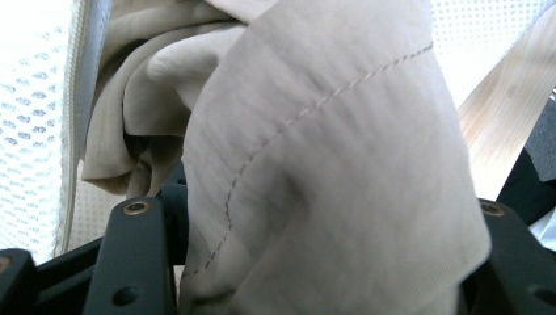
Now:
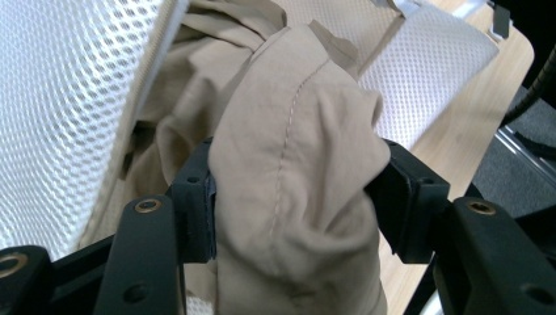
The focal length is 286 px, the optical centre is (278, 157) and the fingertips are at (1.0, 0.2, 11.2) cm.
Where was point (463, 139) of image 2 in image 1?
[517, 92]
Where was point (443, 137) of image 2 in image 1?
[493, 90]
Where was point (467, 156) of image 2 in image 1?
[521, 113]
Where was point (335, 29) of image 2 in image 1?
out of view
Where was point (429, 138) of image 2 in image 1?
[476, 93]
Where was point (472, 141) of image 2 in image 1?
[529, 93]
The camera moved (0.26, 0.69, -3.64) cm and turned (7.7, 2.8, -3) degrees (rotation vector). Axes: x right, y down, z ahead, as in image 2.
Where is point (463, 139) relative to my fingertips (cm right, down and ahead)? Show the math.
In image 1: (517, 92)
Lens distortion: small
Without the rotation = (517, 92) rotated by (-7.7, -2.8, 3) degrees = (492, 145)
Disparity in x = 492 - 463 = 29 px
Pixels from centre = 492 - 278 = 214 px
Depth = (focal length · move right - pixels from centre · move ahead) / disparity = (286 · 0.26 - 214 · (-3.64)) / 29 = (74.36 - (-778.96)) / 29 = 853.32 / 29 = 29.4 cm
Right of the camera ≈ 19.3 cm
Down from the camera ≈ -1.9 cm
From the fingertips = (right, down, depth) - fingertips = (19.3, -1.9, 29.4) - (1.0, 0.2, 11.2) = (18.3, -2.1, 18.2) cm
Between the fingers? no
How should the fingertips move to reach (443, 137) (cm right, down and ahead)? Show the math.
In image 1: (493, 90)
Lens distortion: small
Without the rotation = (493, 90) rotated by (-7.7, -2.8, 3) degrees = (470, 141)
Disparity in x = 470 - 443 = 27 px
Pixels from centre = 470 - 278 = 192 px
Depth = (focal length · move right - pixels from centre · move ahead) / disparity = (286 · 0.26 - 192 · (-3.64)) / 27 = (74.36 - (-698.88)) / 27 = 773.24 / 27 = 28.6 cm
Right of the camera ≈ 16.7 cm
Down from the camera ≈ -2.1 cm
From the fingertips = (right, down, depth) - fingertips = (16.7, -2.1, 28.6) - (1.0, 0.2, 11.2) = (15.7, -2.3, 17.4) cm
Between the fingers? no
